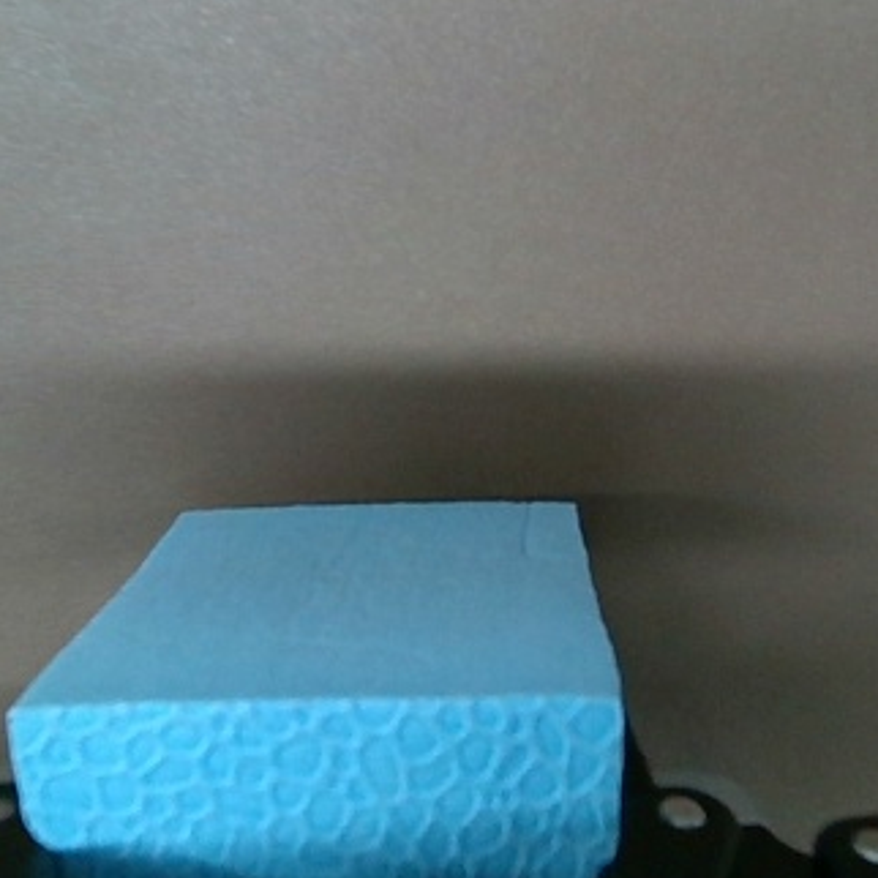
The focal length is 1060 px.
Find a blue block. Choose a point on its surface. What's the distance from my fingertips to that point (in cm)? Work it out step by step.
Where the fingertips would meet: pixel (373, 708), depth: about 16.4 cm
Blue block: pixel (350, 707), depth: about 10.0 cm
Forward = object depth - fingertip depth = 10.0 - 16.4 = -6.4 cm
Right of the fingertips: about 0.2 cm
Down from the fingertips: about -2.4 cm
Total distance = sqrt(forward^2 + right^2 + down^2) = sqrt((-6.4)^2 + 0.2^2 + (-2.4)^2) = 6.8 cm
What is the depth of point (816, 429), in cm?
17.2
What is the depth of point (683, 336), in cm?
16.8
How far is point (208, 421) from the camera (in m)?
0.162
